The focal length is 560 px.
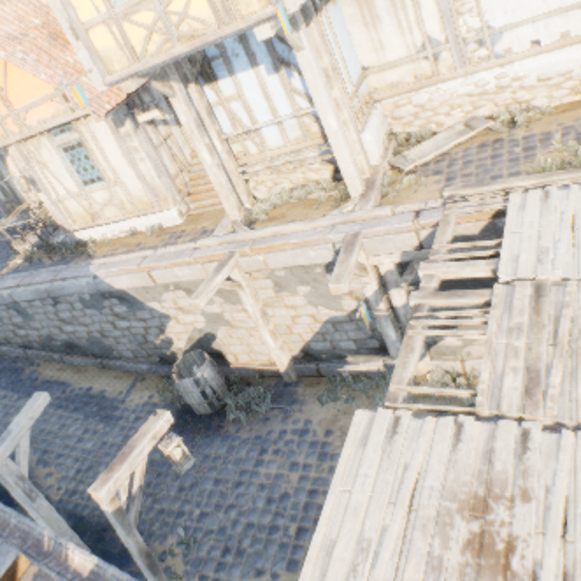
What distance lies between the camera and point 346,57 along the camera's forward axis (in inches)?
430

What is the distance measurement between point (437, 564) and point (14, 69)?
40.4 feet

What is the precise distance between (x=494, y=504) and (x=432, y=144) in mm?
7772

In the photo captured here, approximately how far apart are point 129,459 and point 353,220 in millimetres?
5455

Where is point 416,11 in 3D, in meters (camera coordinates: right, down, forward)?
(2.37, -5.38, 10.72)

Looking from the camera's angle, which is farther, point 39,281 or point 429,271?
point 39,281

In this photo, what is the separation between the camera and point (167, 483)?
11.7 meters

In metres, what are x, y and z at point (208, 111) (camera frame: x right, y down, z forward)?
(-1.72, -3.72, 11.15)

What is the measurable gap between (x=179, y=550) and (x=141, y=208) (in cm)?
763

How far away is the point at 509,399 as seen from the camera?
6181 mm

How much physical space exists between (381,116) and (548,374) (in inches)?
280

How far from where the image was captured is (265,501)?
35.0ft

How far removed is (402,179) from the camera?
11086mm

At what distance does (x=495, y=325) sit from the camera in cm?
701

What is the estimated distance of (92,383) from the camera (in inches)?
581

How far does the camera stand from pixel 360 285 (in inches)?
424

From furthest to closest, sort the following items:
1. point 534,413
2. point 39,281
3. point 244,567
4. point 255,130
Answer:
point 39,281, point 255,130, point 244,567, point 534,413

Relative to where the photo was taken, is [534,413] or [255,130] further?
[255,130]

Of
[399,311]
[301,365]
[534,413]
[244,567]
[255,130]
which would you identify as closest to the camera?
[534,413]

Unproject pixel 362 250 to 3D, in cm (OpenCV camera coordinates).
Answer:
(117, -75, 995)

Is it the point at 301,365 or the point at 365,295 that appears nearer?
the point at 365,295

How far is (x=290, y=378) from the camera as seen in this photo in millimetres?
12684

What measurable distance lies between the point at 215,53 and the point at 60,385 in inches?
383
